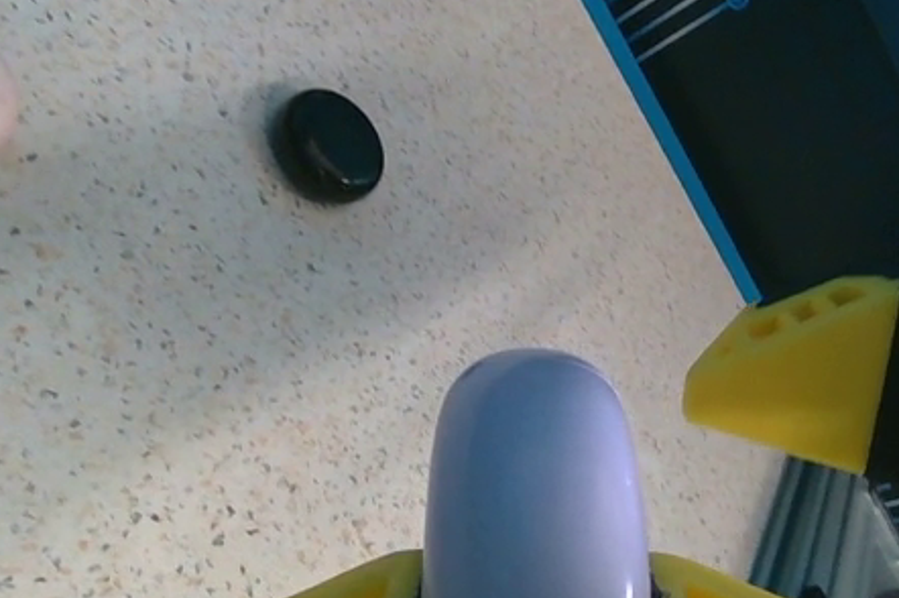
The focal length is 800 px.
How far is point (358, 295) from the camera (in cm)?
32.4
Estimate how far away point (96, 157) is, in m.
0.257
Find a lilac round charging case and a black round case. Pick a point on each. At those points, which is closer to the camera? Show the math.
Lilac round charging case: pixel (535, 578), depth ≈ 6.3 cm
Black round case: pixel (326, 143), depth ≈ 31.3 cm
Depths: 6.3 < 31.3
Answer: lilac round charging case
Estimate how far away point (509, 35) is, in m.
0.504
